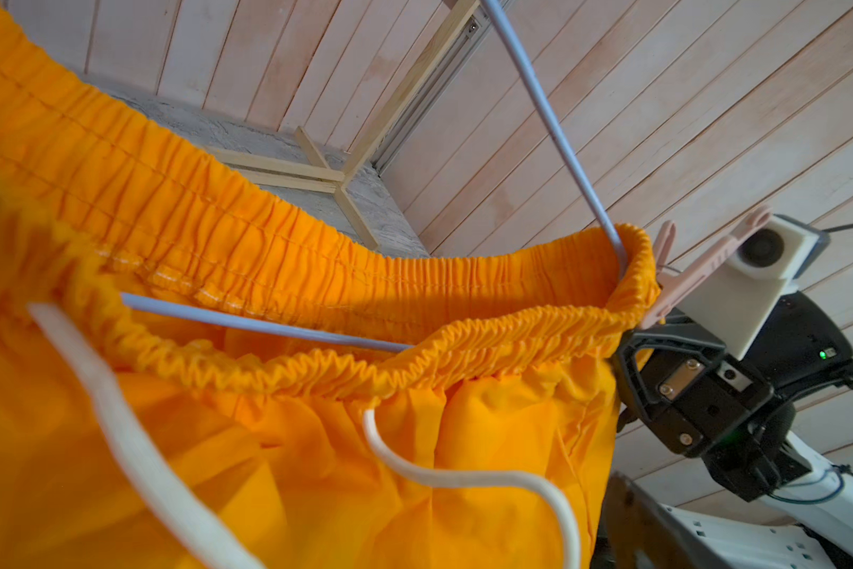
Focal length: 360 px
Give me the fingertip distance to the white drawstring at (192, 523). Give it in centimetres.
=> About 5.7 centimetres from the white drawstring at (192, 523).
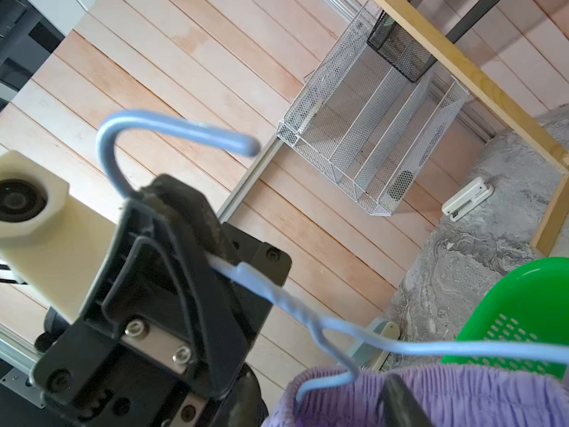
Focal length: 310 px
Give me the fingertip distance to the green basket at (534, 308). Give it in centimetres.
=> About 32.3 centimetres from the green basket at (534, 308).
